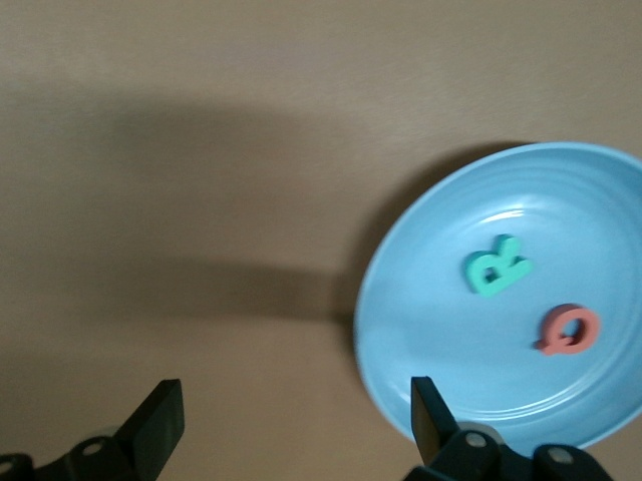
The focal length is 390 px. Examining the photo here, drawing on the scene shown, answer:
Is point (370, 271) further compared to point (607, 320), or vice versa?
point (607, 320)

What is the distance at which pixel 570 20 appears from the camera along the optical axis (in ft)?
0.65

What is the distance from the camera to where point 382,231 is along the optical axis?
0.22m

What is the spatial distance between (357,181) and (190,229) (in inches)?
3.84

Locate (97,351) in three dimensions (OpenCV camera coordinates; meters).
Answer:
(-0.138, 0.067, 0.236)

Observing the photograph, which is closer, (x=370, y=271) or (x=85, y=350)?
(x=370, y=271)

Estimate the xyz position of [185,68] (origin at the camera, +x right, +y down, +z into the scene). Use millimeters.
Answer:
(-70, -88, 196)

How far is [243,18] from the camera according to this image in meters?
0.19

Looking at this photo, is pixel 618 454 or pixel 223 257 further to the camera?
pixel 618 454

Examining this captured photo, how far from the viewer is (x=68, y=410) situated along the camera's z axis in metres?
0.25

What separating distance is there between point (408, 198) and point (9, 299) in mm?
238

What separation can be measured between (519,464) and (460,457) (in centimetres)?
1.7

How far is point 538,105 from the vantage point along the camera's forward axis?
20.8 centimetres

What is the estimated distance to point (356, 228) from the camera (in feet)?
0.73

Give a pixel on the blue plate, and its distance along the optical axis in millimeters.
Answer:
(421, 261), 223 millimeters

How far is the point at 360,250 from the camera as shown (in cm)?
22.5

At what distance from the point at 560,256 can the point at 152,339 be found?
0.25 metres

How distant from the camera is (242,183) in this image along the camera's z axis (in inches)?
8.37
